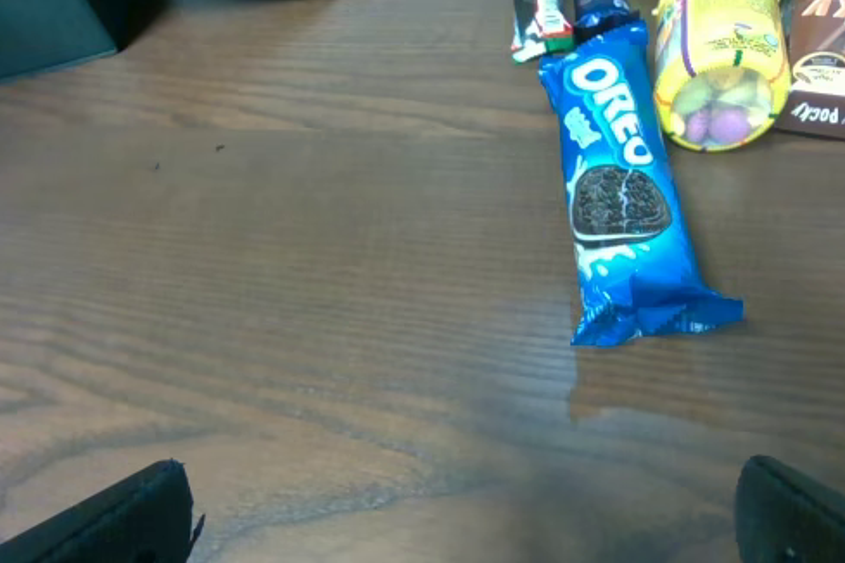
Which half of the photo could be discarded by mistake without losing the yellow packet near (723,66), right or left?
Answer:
left
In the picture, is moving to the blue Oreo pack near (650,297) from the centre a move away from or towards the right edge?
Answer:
towards
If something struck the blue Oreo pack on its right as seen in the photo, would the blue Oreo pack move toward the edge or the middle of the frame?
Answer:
the middle
